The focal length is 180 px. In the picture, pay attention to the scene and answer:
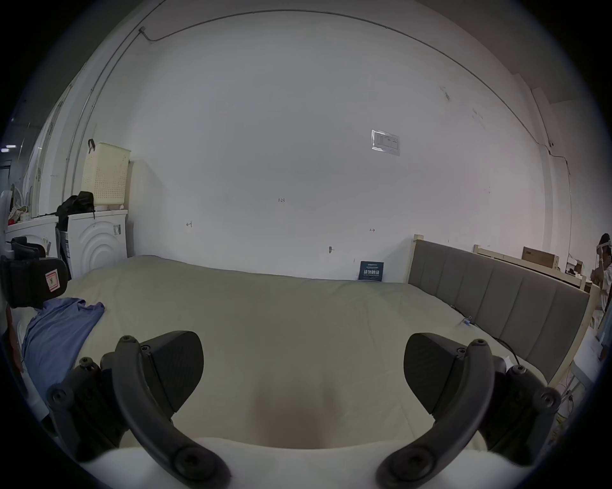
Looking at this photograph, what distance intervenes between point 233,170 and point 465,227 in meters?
1.899

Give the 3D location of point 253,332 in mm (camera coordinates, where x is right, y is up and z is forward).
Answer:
(-163, -272, 508)

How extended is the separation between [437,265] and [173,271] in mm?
1503

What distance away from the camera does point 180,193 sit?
3.395ft

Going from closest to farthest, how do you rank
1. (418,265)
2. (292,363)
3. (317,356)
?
(292,363), (317,356), (418,265)

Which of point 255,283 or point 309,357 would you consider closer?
point 309,357

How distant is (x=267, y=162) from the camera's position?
1.043 meters

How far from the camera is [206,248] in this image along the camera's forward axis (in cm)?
110.3

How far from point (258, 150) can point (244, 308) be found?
0.933 meters

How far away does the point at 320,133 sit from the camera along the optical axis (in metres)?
1.029

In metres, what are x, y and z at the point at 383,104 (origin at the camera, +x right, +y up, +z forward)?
(0.580, 1.051, 1.001)

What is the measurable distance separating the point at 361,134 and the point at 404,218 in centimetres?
65.1

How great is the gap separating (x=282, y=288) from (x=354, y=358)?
1.778 feet

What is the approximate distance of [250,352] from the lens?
416 mm

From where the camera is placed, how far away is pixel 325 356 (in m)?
0.433

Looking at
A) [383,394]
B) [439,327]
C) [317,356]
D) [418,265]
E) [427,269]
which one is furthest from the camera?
[418,265]

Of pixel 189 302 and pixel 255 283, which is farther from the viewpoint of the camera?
pixel 255 283

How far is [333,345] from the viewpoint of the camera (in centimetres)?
48.3

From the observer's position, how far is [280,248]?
3.709ft

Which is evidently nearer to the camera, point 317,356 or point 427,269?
point 317,356

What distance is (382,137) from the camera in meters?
1.048

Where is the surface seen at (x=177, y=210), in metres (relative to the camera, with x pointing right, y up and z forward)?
(-0.907, 0.242, 1.052)

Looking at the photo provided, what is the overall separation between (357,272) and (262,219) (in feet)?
2.323
